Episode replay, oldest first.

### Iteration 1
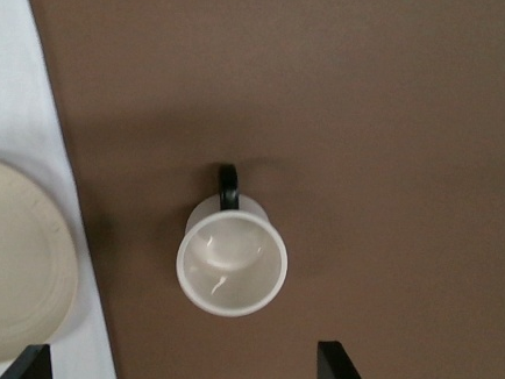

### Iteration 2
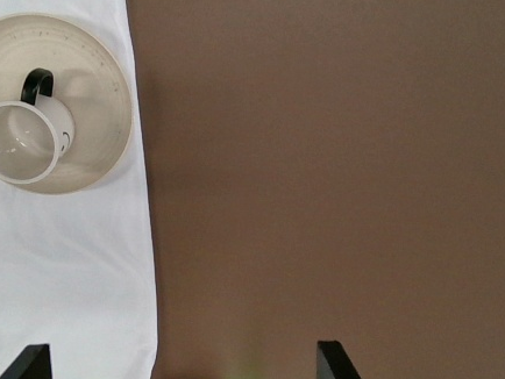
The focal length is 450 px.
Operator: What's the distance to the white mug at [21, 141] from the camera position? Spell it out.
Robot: Fifty-six centimetres.
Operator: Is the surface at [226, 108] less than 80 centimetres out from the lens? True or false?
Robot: True.
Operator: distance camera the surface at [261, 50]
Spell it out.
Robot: Fifty-six centimetres.
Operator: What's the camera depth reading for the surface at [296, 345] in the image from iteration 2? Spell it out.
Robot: Seventy-two centimetres.
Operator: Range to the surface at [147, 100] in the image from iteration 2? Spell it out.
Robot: Fifty-seven centimetres.
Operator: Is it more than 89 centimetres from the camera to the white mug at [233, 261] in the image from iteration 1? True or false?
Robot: False.
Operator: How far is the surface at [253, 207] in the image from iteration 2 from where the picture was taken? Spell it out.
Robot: Sixty-three centimetres.
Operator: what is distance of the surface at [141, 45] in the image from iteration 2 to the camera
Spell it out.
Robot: Fifty-five centimetres.
